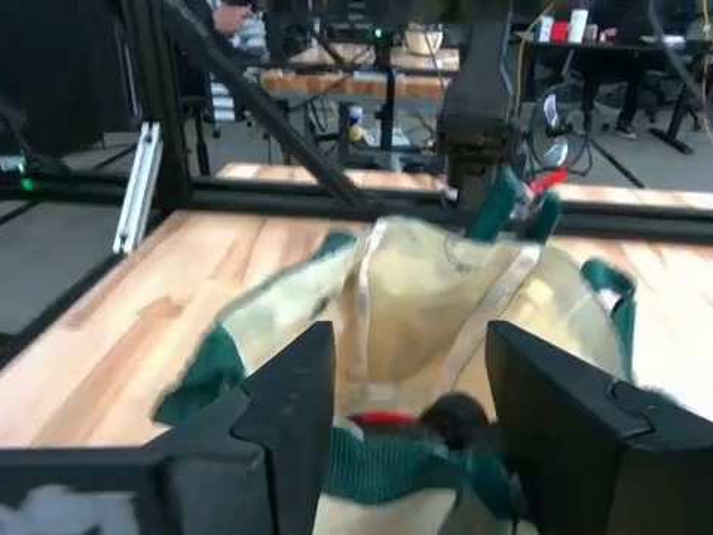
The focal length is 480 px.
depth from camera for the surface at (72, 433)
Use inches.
12.2in
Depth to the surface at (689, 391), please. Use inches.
13.7in
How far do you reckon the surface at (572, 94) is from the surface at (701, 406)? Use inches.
150.7in
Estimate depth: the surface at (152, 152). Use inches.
21.6in
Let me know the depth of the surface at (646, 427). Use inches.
2.4in
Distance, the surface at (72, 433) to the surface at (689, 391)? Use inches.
16.9in
